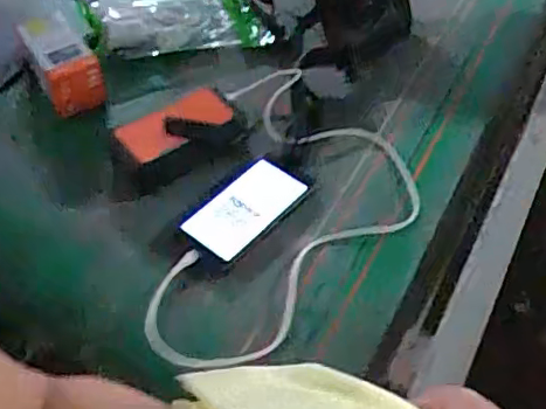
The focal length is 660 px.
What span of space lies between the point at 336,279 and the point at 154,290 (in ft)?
0.621

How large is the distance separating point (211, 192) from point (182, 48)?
0.243 m

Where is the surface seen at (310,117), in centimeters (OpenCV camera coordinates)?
(4.6, -10.9, 83.7)

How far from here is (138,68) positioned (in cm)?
85.8

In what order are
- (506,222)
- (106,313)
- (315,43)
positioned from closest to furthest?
(106,313) → (506,222) → (315,43)

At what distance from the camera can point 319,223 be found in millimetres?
709

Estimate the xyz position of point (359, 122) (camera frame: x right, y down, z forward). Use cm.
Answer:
(10.9, -10.5, 85.2)

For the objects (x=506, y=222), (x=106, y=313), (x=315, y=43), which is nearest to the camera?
(x=106, y=313)

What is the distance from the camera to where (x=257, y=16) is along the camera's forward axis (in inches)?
36.44

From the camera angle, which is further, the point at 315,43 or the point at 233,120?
the point at 315,43

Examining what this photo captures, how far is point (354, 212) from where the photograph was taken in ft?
2.394

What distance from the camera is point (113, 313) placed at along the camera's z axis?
66.0 cm

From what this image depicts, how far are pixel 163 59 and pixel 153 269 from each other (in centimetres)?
32.4

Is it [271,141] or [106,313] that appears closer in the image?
[106,313]

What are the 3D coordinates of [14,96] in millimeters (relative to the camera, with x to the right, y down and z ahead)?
(-317, -133, 785)

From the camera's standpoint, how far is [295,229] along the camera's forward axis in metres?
0.705

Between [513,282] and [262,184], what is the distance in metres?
1.124

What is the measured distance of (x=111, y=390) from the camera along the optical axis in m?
0.401

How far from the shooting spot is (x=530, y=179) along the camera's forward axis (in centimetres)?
79.2

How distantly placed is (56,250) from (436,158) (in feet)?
1.534

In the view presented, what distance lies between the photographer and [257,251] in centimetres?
66.9

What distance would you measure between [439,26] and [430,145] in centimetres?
24.1

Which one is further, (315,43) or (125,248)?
(315,43)
